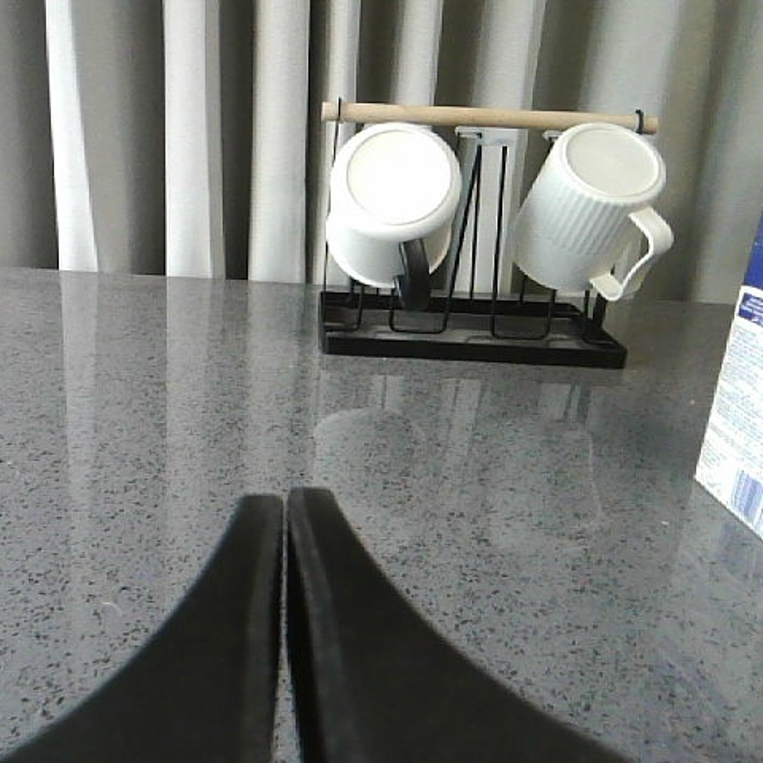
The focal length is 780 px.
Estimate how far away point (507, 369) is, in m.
0.562
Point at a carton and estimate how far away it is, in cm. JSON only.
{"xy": [754, 457], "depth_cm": 37.1}
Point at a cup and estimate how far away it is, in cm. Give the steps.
Pixel: (598, 182)
Endpoints: (562, 290), (642, 138)
Apparent size = √((642 - 562)² + (290 - 138)²) = 172 px
Real size ≈ 11.5 cm
Depth = focal length · real size / apparent size = 780 · 11.5 / 172 = 52.2 cm
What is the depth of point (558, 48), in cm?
71.3
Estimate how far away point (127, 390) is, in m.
0.496
